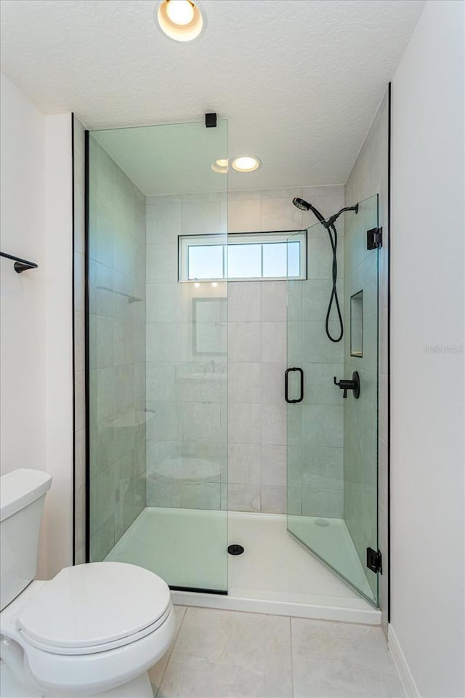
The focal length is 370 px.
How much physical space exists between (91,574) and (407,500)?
1222 millimetres

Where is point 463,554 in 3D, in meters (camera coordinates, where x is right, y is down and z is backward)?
(0.60, 0.53, -0.95)

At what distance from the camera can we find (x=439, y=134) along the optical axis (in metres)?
1.10

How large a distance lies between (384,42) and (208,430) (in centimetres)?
184

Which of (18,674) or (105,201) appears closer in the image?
(18,674)

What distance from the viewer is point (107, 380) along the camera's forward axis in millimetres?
2053

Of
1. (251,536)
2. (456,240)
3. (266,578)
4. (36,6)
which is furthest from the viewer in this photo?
(251,536)

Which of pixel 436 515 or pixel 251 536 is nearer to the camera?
pixel 436 515

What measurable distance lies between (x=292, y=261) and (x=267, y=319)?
0.45 meters

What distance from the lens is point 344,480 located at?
234 cm

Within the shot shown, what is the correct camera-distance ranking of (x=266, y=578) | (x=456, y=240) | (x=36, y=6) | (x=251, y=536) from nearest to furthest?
(x=456, y=240)
(x=36, y=6)
(x=266, y=578)
(x=251, y=536)

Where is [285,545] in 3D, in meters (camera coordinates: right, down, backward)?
(0.34, 1.25, -2.35)

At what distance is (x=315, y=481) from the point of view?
7.95ft

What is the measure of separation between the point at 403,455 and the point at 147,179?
1.89 meters

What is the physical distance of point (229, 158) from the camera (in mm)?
2244

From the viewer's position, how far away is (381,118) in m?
1.71

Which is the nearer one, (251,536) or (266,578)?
(266,578)

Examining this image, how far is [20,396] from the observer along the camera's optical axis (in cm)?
165

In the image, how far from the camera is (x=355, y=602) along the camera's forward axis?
1.80 meters

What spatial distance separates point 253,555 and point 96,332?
5.26ft

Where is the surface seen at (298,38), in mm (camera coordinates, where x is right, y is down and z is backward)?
(238, -1122, -1334)

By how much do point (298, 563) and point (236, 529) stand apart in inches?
20.7

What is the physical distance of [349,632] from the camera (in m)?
1.68
